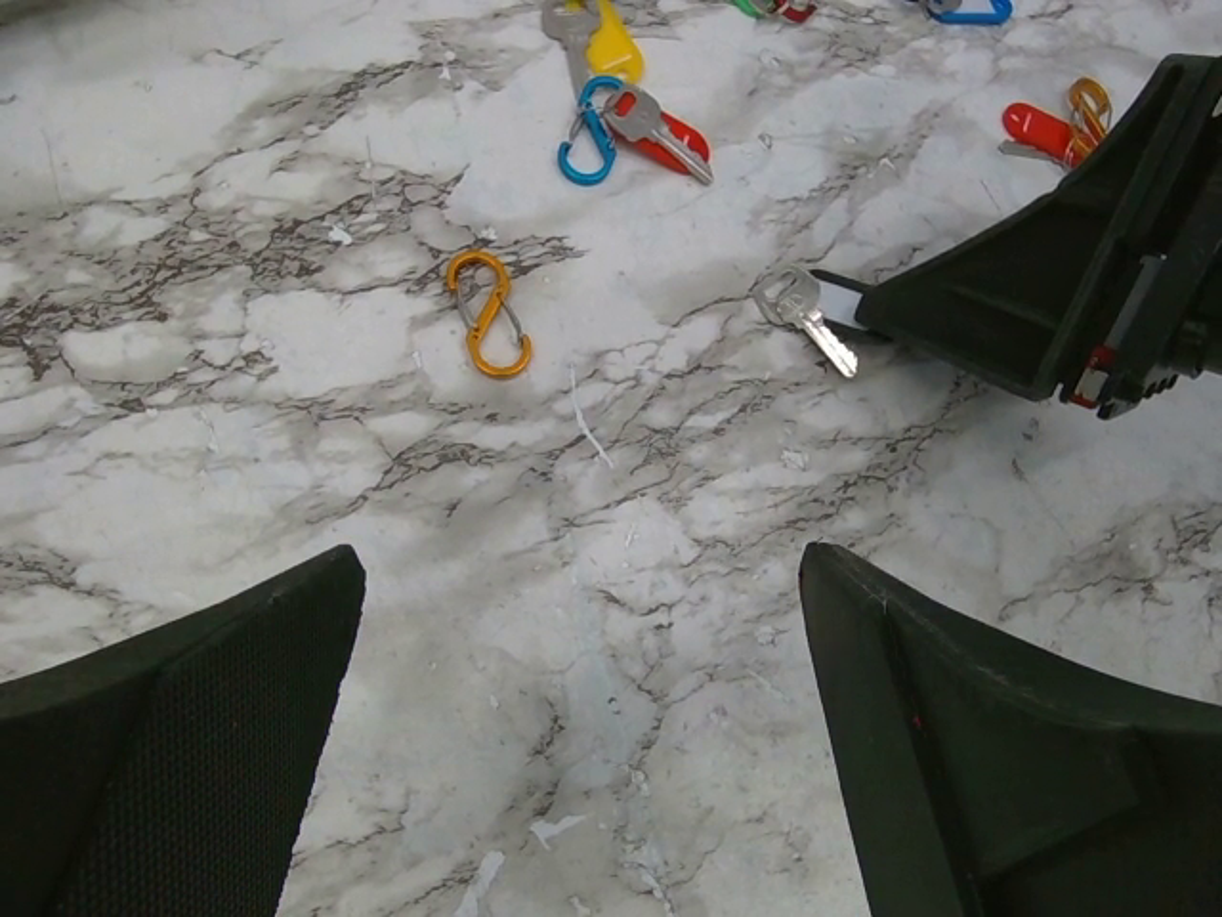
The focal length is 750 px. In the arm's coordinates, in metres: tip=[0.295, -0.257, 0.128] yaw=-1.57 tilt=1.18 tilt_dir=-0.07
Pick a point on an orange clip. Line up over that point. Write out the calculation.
Orange clip: at (499, 300)
Going straight down, the gripper lands at: (533, 618)
Error right in the picture: about -0.017 m
Error up in the picture: about 0.116 m
Picture right, in the arm's axes = (cos(yaw), sin(yaw)) = (cos(-1.57), sin(-1.57)) = (0.001, -1.000)
Picture up, in the arm's axes = (-sin(yaw), cos(yaw)) = (1.000, 0.001)
Move = error right * picture right + error up * picture up = -0.017 * (0.001, -1.000) + 0.116 * (1.000, 0.001) = (0.116, 0.017) m
Goal = tip + move = (0.295, -0.257) + (0.116, 0.017) = (0.411, -0.240) m
Distance to move = sqrt(0.116^2 + 0.017^2) = 0.117 m
Already lined up (within 0.02 m)? 0.117 >= 0.02, so no
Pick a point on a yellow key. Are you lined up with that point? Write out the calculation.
Yellow key: at (613, 56)
Going straight down, the gripper lands at: (533, 618)
Error right in the picture: about 0.026 m
Error up in the picture: about 0.236 m
Picture right, in the arm's axes = (cos(yaw), sin(yaw)) = (cos(-1.57), sin(-1.57)) = (0.001, -1.000)
Picture up, in the arm's axes = (-sin(yaw), cos(yaw)) = (1.000, 0.001)
Move = error right * picture right + error up * picture up = 0.026 * (0.001, -1.000) + 0.236 * (1.000, 0.001) = (0.236, -0.026) m
Goal = tip + move = (0.295, -0.257) + (0.236, -0.026) = (0.531, -0.283) m
Distance to move = sqrt(0.236^2 + (-0.026)^2) = 0.237 m
Lined up (within 0.02 m)? 0.237 >= 0.02, so no
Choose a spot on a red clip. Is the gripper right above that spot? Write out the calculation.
Red clip: at (1037, 128)
Going straight down, the gripper lands at: (533, 618)
Error right in the picture: about 0.233 m
Error up in the picture: about 0.233 m
Picture right, in the arm's axes = (cos(yaw), sin(yaw)) = (cos(-1.57), sin(-1.57)) = (0.001, -1.000)
Picture up, in the arm's axes = (-sin(yaw), cos(yaw)) = (1.000, 0.001)
Move = error right * picture right + error up * picture up = 0.233 * (0.001, -1.000) + 0.233 * (1.000, 0.001) = (0.233, -0.233) m
Goal = tip + move = (0.295, -0.257) + (0.233, -0.233) = (0.528, -0.490) m
Distance to move = sqrt(0.233^2 + (-0.233)^2) = 0.330 m
Lined up (within 0.02 m)? 0.330 >= 0.02, so no
